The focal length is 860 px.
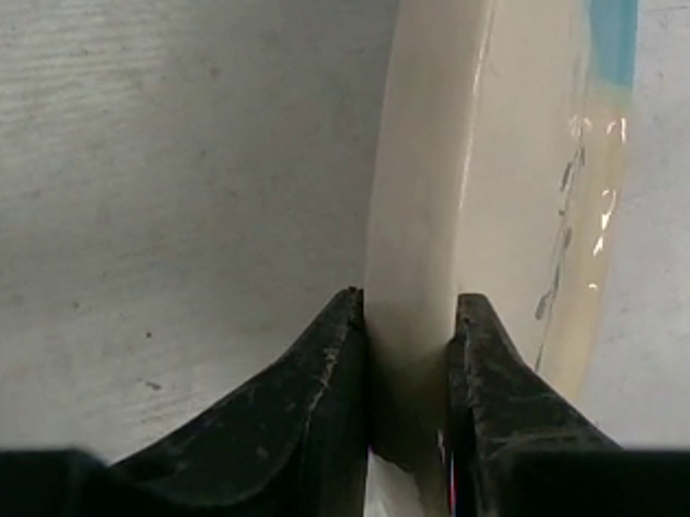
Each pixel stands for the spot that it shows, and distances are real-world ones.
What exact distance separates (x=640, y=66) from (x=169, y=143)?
18.5 cm

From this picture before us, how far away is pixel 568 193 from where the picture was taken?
0.240 meters

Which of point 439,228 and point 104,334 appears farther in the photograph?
point 104,334

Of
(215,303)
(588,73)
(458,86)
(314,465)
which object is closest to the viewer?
(314,465)

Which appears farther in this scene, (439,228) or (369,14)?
(369,14)

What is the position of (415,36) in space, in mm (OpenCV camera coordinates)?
(9, -29, 112)

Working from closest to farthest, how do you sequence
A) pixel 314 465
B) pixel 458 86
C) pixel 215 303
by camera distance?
1. pixel 314 465
2. pixel 458 86
3. pixel 215 303

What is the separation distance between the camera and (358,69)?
0.957 ft

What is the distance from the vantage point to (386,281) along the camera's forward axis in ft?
0.385

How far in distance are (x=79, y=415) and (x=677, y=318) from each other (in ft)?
0.755

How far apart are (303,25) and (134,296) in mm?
102

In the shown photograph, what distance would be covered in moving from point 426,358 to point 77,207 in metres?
0.176

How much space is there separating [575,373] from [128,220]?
0.146m

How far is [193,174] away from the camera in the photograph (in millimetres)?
277

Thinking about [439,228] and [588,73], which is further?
[588,73]

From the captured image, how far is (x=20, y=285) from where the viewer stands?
26.3 centimetres

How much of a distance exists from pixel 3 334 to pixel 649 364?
23.7 centimetres

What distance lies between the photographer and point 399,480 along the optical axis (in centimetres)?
13.0

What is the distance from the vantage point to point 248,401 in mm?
97

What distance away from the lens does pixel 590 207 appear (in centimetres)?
26.2

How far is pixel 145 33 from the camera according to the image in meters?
0.268

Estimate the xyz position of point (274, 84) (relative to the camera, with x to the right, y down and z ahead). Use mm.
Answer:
(-22, -57, 283)

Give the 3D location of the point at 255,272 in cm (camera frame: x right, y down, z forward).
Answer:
(-2.8, 0.4, 28.6)
